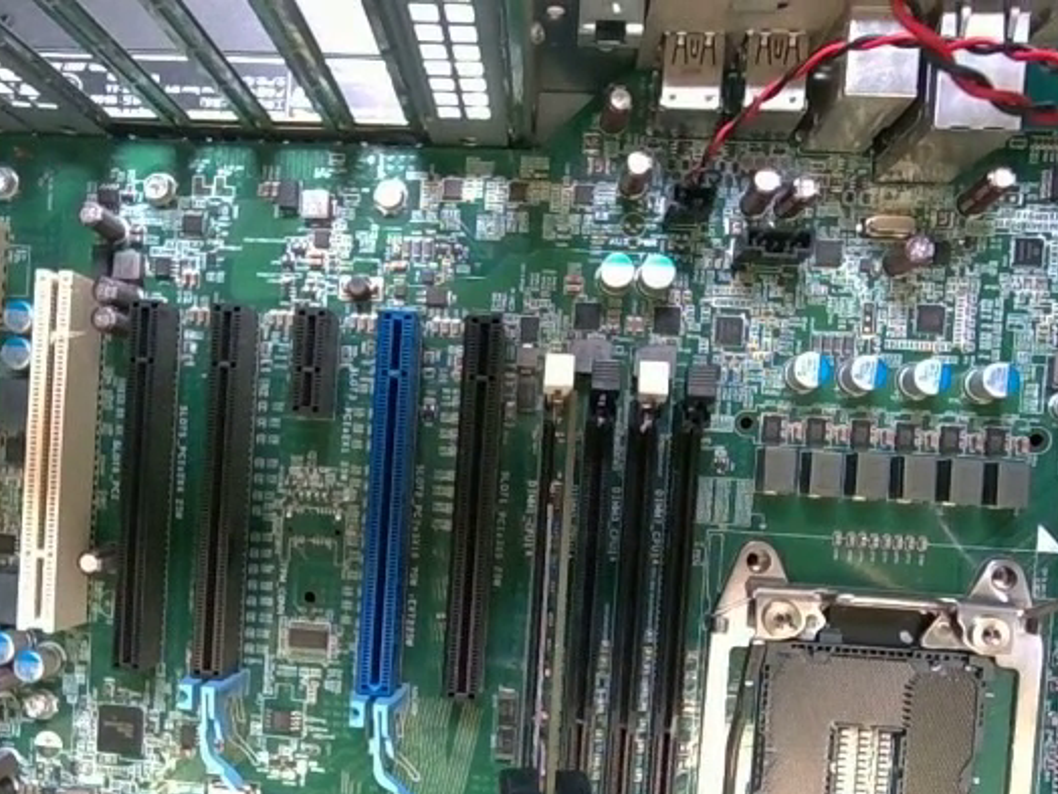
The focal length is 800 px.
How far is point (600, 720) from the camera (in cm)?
19.2
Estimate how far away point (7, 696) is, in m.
0.202
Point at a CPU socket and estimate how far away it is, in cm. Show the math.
Position in the image: (867, 758)
Endpoints: (700, 719), (1037, 743)
Apparent span = √((1037 − 700)² + (743 − 719)²) = 338 px
Physical span ≈ 7.8 cm
Depth = focal length × physical span / apparent span = 800 × 7.8 / 338 = 18.5 cm
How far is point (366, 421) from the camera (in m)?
0.197
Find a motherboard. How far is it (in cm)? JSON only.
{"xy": [324, 566], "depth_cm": 19.9}
